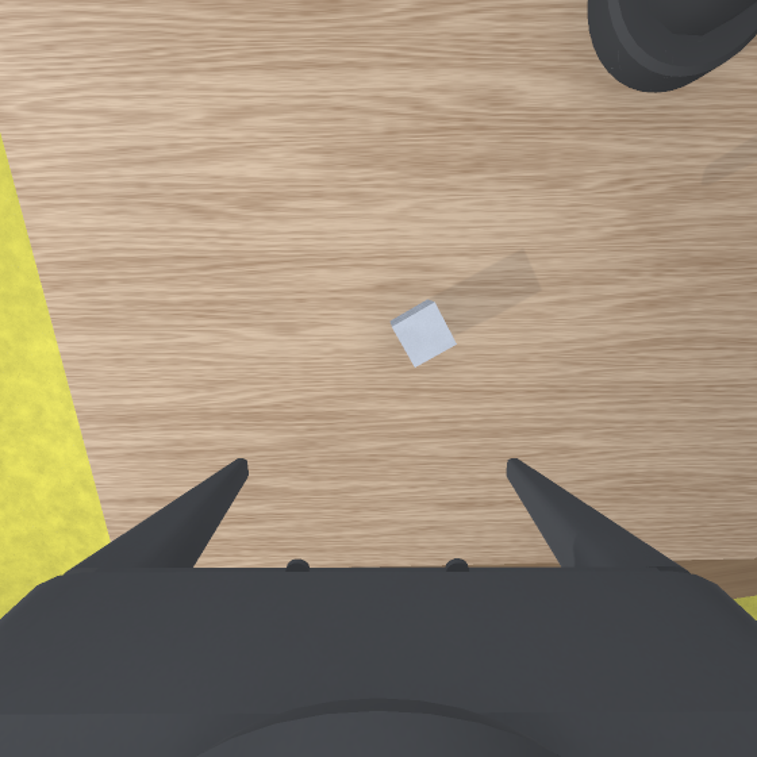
finger alignment to the cube at pixel (423, 333) (millimetres; use signs: + is right and down) = (27, -40)
range to the spot at (333, 110) from gripper tips (millimetres) = 201
fingertip plane to the cube at pixel (423, 333) (millimetres) = 84
the spot at (118, 306) up/down from approach axis (gripper frame) (millimetres; count down as positive) = -53
end effector tip to the spot at (733, 391) distance (millimetres) = 277
end effector to the spot at (118, 306) axial (millimetres) = 112
